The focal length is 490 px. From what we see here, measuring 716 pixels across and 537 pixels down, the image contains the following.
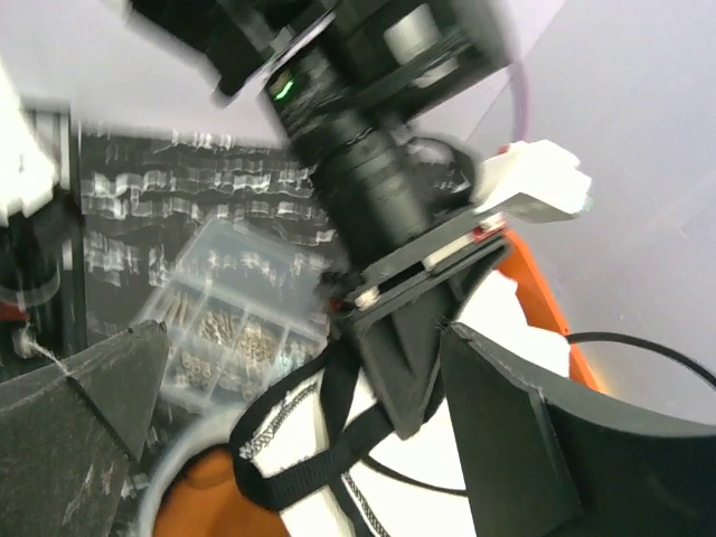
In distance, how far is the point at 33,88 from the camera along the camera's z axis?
0.63 metres

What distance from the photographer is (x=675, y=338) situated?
0.70 metres

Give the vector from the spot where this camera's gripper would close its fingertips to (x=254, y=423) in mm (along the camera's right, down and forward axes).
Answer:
(-32, 55, 79)

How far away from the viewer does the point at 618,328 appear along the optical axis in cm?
77.3

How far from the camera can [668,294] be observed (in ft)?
2.33

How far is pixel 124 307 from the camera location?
0.54 metres

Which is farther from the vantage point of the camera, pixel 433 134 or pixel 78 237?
pixel 433 134

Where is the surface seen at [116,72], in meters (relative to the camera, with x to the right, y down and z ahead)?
(-0.331, -0.270, 0.644)

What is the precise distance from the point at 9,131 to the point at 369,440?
36.1 cm

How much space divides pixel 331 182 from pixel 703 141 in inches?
25.31

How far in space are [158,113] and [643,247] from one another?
751 mm

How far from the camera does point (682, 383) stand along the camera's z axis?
69.8 centimetres

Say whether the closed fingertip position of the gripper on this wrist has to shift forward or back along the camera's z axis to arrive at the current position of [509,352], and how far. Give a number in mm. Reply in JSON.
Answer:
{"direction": "back", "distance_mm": 32}

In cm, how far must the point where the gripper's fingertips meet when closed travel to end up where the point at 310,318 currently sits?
49.0

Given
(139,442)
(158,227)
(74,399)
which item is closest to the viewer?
(74,399)

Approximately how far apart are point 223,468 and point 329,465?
0.690ft

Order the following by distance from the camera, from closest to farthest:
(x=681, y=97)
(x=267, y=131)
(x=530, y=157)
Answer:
(x=530, y=157)
(x=681, y=97)
(x=267, y=131)

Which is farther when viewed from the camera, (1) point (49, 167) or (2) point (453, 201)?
(1) point (49, 167)

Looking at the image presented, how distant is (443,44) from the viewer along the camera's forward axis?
0.660 ft

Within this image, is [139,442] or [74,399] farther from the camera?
[139,442]

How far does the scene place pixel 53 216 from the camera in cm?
42.0

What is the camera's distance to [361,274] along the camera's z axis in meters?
0.23

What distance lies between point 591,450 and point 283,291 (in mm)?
591

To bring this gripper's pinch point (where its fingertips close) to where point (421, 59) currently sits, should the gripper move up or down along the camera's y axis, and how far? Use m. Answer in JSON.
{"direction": "up", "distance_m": 0.107}

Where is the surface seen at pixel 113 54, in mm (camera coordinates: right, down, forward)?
(-325, -285, 624)

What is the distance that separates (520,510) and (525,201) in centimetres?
19.7

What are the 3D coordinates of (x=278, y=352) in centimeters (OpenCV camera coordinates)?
(-9.7, 10.2, 57.8)
